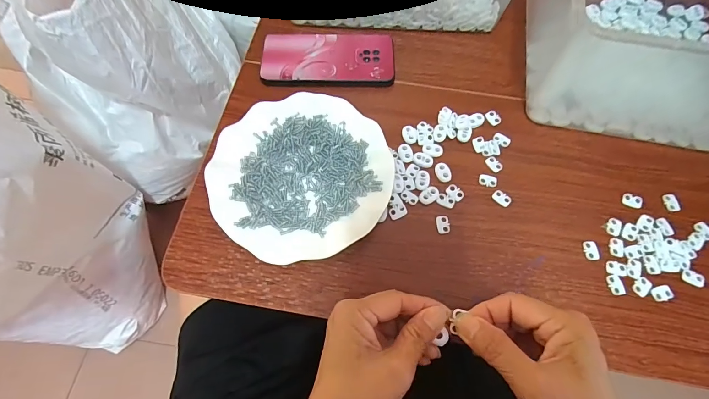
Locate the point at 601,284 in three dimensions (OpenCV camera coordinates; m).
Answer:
(0.238, 0.081, 0.329)

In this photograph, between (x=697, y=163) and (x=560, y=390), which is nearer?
(x=560, y=390)

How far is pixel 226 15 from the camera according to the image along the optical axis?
72.4 centimetres

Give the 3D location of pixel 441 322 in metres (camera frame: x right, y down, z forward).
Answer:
(0.063, 0.089, 0.247)

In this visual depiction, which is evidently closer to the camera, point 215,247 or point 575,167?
point 215,247

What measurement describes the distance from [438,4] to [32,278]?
759 millimetres

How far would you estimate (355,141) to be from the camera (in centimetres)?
37.2

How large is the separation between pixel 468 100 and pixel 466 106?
10mm

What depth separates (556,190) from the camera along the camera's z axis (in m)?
0.37

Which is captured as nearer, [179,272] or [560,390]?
[560,390]

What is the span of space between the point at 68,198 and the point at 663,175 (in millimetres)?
809

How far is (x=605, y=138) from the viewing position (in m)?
0.39

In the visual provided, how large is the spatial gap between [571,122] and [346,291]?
31.9 cm

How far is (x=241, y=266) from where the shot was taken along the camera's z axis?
1.103 feet

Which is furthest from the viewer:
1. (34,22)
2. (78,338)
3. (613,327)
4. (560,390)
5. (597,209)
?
(78,338)

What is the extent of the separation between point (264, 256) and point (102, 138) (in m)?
0.54

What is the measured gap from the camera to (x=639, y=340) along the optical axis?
0.31 m

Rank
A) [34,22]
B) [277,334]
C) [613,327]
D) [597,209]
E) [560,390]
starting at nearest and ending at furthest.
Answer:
1. [560,390]
2. [613,327]
3. [597,209]
4. [277,334]
5. [34,22]

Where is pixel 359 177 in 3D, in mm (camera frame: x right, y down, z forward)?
(5, -23, 358)

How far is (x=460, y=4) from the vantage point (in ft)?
1.44

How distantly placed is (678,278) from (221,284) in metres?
0.44

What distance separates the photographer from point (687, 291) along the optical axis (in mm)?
322

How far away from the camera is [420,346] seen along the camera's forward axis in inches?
9.28
